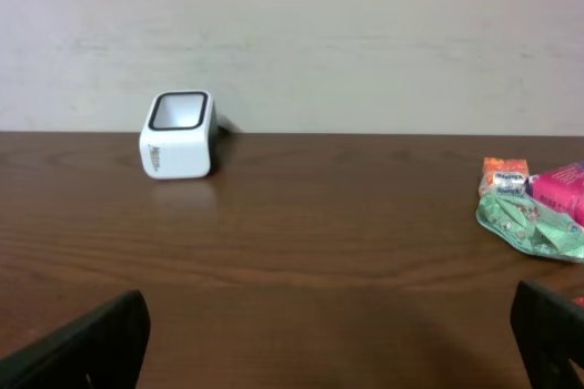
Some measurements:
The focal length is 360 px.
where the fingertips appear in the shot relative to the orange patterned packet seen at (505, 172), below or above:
below
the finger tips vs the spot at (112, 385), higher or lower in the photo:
higher
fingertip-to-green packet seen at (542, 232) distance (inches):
12.0
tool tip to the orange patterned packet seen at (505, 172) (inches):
16.1
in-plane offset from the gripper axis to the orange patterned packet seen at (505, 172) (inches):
right: 8.6, down: 3.6
